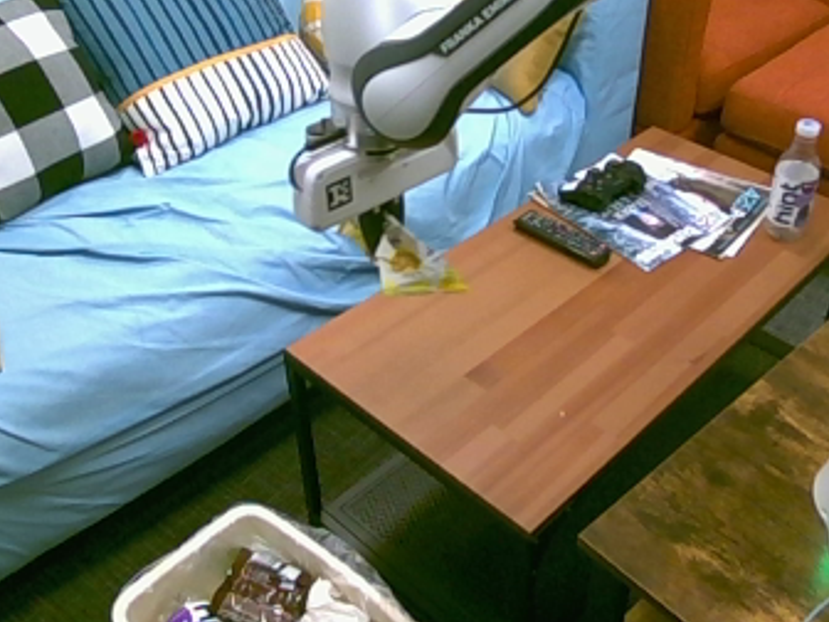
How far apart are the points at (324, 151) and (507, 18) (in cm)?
27.8
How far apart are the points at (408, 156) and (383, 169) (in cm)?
3.5
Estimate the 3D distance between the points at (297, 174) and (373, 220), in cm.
12.1
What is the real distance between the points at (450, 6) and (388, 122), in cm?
14.3
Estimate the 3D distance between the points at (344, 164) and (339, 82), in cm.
8.2
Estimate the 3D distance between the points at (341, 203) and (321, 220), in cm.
2.8
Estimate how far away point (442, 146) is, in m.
1.080
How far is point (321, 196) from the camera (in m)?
0.984
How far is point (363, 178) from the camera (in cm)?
101.6
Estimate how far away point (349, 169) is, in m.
0.996
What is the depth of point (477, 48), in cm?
80.5
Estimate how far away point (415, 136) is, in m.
0.855
